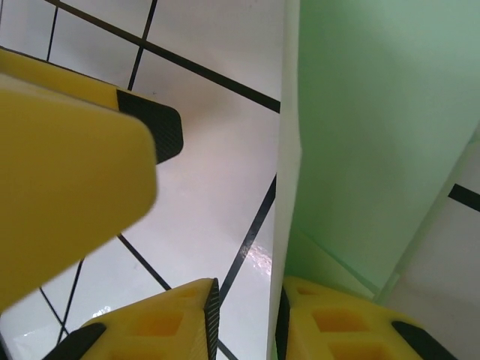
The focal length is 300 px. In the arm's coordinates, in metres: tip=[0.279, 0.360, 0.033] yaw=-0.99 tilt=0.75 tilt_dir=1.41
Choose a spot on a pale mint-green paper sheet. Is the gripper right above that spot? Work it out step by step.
Pale mint-green paper sheet: pixel (382, 112)
Where the gripper would land: (278, 275)
Error right in the picture ≈ 0.038 m
Error up in the picture ≈ 0.054 m
Picture right, in the arm's axes = (cos(yaw), sin(yaw)) = (cos(-0.99), sin(-0.99)) = (0.549, -0.836)
Picture up, in the arm's axes = (-sin(yaw), cos(yaw)) = (0.836, 0.549)
Move = error right · picture right + error up · picture up = 0.038 · (0.549, -0.836) + 0.054 · (0.836, 0.549) = (0.066, -0.002) m
Target = tip + move = (0.279, 0.360) + (0.066, -0.002) = (0.345, 0.358) m
Length of the move = √(0.066² + (-0.002)²) = 0.066 m
Lined up (within 0.02 m)? 0.066 ≥ 0.02, so no
